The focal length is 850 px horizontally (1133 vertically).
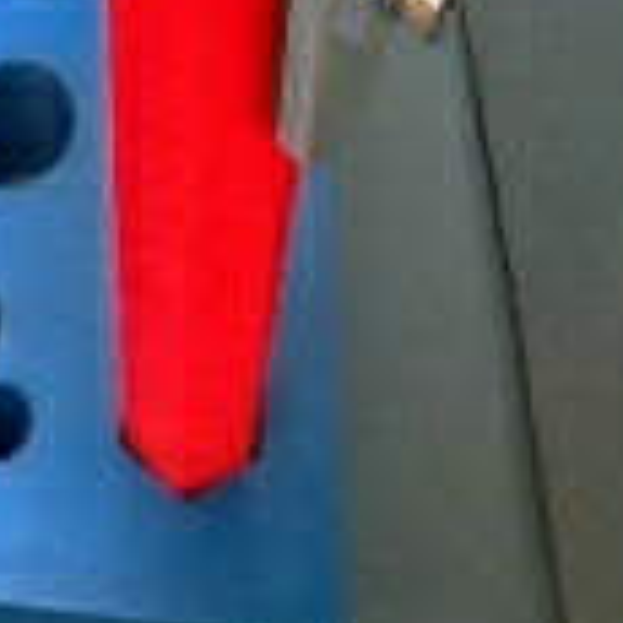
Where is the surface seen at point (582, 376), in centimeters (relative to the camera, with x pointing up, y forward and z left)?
(-1.5, 30.2, -8.8)

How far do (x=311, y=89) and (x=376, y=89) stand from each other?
25.2 cm

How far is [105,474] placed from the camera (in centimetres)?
23.2

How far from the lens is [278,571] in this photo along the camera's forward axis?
0.755 feet

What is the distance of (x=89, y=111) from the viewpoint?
0.280 m

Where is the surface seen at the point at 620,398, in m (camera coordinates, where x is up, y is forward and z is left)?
(-0.020, 0.292, -0.097)

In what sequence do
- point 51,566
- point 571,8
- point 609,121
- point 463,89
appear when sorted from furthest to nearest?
point 463,89 > point 571,8 > point 609,121 > point 51,566

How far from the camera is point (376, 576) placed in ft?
0.945

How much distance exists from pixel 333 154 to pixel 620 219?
10.9 centimetres

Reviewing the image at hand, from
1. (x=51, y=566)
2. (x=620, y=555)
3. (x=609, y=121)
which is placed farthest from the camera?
(x=609, y=121)

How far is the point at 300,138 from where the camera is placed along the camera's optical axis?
133mm

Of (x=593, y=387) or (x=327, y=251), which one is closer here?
(x=327, y=251)

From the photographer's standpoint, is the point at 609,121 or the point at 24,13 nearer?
the point at 24,13

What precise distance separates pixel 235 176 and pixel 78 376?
4.47 inches

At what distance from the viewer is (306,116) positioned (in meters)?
0.129

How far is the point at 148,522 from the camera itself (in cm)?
22.9

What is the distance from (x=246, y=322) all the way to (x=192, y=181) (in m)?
0.040

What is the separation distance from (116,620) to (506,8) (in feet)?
0.845

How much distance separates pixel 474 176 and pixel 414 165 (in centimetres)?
2.5

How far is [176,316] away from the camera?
0.558ft

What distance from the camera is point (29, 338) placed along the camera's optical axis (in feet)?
0.798

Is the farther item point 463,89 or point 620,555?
point 463,89

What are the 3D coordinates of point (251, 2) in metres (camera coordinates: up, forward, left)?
(0.034, 0.123, 0.009)
